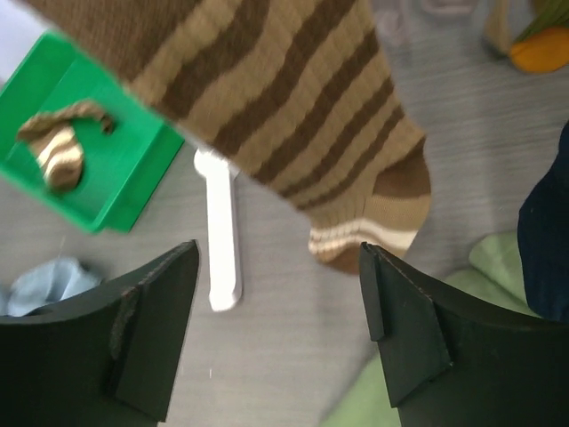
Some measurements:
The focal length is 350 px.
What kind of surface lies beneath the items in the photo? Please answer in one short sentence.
The items lie on a flat, greyish surface.

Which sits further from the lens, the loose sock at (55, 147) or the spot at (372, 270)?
The loose sock at (55, 147), it's more distant.

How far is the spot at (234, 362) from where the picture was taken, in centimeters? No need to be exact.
36 cm.

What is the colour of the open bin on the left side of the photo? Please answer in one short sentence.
The bin is green.

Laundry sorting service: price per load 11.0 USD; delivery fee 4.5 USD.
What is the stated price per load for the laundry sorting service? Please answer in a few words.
11.0 USD per load

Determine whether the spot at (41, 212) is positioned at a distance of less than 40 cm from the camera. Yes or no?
No

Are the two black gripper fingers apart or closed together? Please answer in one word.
Apart

